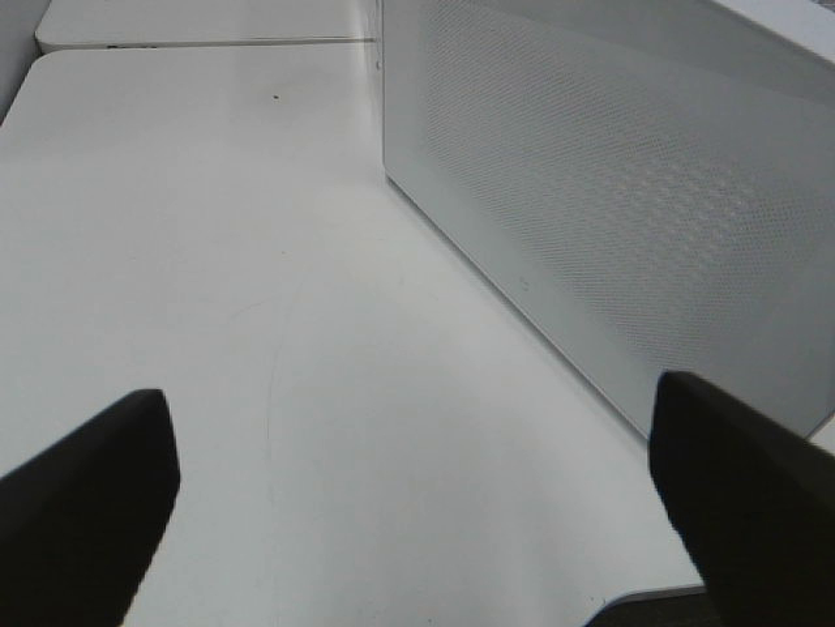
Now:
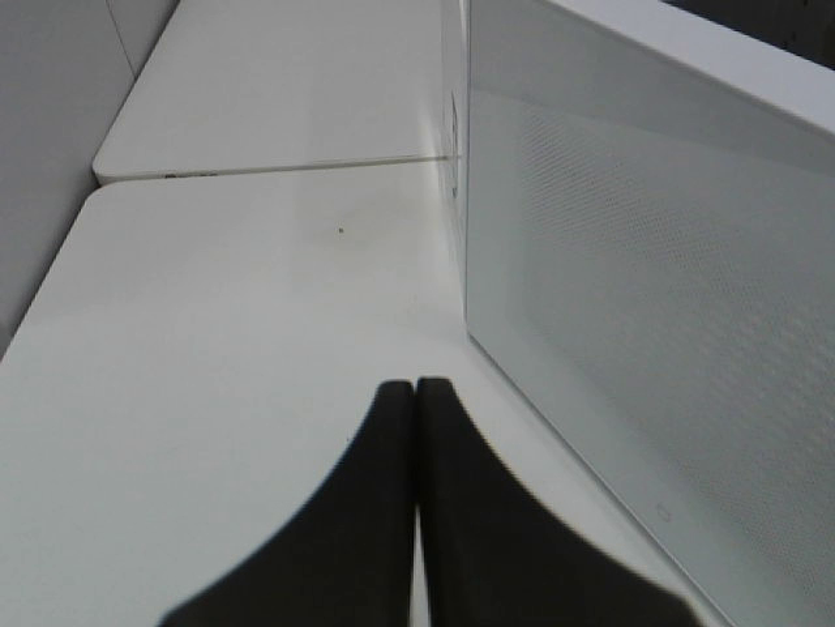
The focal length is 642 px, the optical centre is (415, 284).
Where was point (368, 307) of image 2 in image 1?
[301, 159]
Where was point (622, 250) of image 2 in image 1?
[491, 70]
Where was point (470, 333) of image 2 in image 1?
[387, 175]
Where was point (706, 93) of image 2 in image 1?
out of view
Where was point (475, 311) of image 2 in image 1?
[390, 154]
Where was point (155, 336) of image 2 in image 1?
[110, 177]
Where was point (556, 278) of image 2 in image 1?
[449, 107]
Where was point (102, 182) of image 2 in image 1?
[45, 50]
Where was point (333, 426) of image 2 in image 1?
[270, 245]
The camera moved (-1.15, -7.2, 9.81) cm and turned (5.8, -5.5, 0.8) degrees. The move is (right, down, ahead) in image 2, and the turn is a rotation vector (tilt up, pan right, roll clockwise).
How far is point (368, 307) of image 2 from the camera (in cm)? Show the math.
Same point in image 1: (301, 159)
Lens distortion: small
Corrected for the turn = (301, 159) rotated by (-5.8, 5.5, -0.8) degrees = (364, 228)
Shift in y = 228 - 307 = -79 px
Pixels from centre = 228 - 284 = -56 px
Depth = (focal length * move down - pixels from centre * move ahead) / shift = (642 * (-7.2) - (-56) * 9.81) / (-79) = (-4622.4 - (-549.36)) / (-79) = -4073.04 / (-79) = 51.6 cm
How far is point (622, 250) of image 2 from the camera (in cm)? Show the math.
Same point in image 1: (491, 70)
Lens distortion: small
Corrected for the turn = (491, 70) rotated by (-5.8, 5.5, -0.8) degrees = (549, 136)
Shift in y = 136 - 250 = -114 px
Pixels from centre = 136 - 284 = -148 px
Depth = (focal length * move down - pixels from centre * move ahead) / shift = (642 * (-7.2) - (-148) * 9.81) / (-114) = (-4622.4 - (-1451.88)) / (-114) = -3170.52 / (-114) = 27.8 cm
